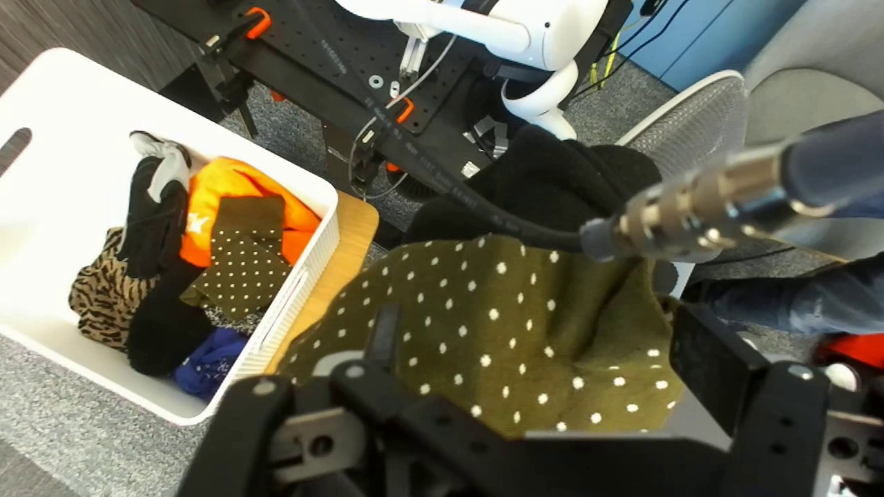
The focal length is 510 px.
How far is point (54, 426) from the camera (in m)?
1.240
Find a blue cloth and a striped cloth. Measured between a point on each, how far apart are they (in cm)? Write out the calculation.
Blue cloth: at (211, 362), depth ≈ 60.0 cm
Striped cloth: at (103, 290), depth ≈ 63.1 cm
Difference across the image ≈ 16.9 cm
Depth difference = 63.1 − 60.0 = 3.1 cm
Total distance = √(difference across the image² + depth difference²) = √(16.9² + 3.1²) = 17.2 cm
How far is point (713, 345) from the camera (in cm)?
13.8
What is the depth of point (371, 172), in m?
0.726
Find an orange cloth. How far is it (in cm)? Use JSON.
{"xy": [228, 172], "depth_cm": 65.8}
